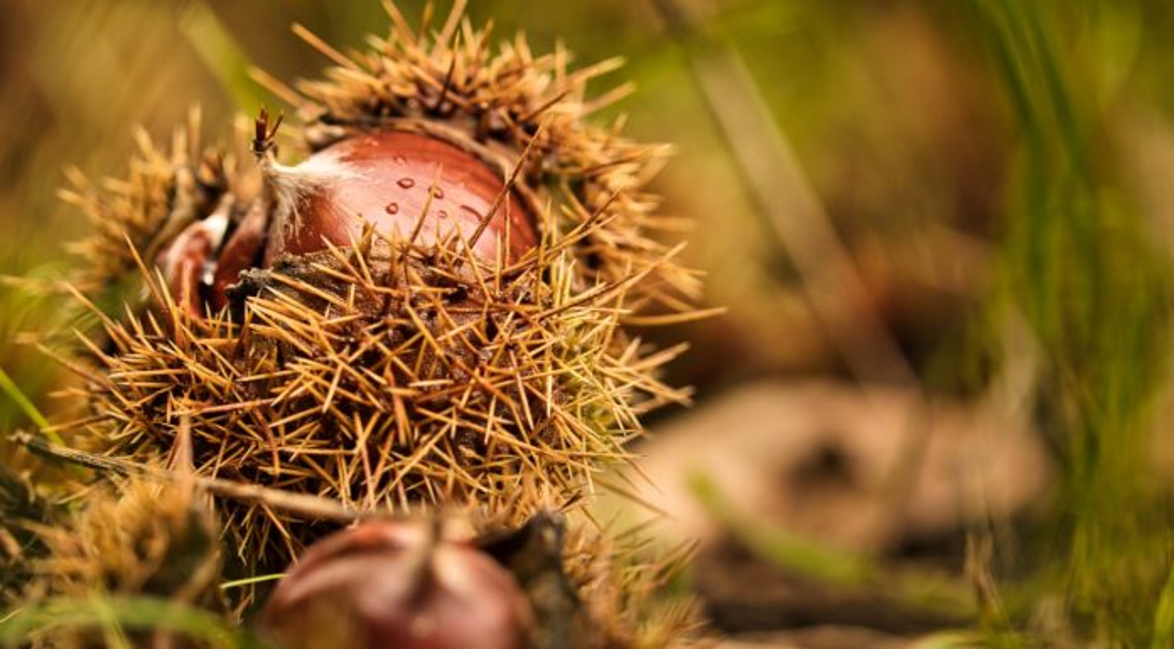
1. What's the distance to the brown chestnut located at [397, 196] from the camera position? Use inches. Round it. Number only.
8
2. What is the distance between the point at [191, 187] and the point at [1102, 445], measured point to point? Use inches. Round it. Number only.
5
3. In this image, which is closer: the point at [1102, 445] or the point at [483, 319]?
point at [483, 319]
